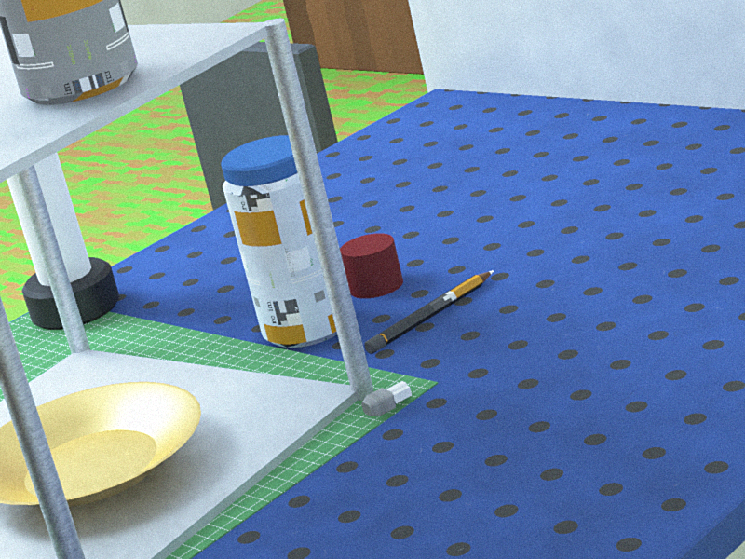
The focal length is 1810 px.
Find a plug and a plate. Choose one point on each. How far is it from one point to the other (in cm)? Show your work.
Plug: pixel (385, 399), depth ~ 123.9 cm
Plate: pixel (101, 440), depth ~ 127.7 cm
Offset across the image ~ 20.2 cm
Depth offset = 127.7 - 123.9 = 3.8 cm
Distance = sqrt(offset across the image**2 + depth offset**2) = sqrt(20.2**2 + 3.8**2) = 20.6 cm
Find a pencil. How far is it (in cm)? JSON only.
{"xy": [425, 312], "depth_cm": 136.9}
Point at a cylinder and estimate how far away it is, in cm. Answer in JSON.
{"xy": [372, 265], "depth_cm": 142.5}
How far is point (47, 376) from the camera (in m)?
1.411
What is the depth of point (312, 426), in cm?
123.6
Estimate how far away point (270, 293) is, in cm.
135.7
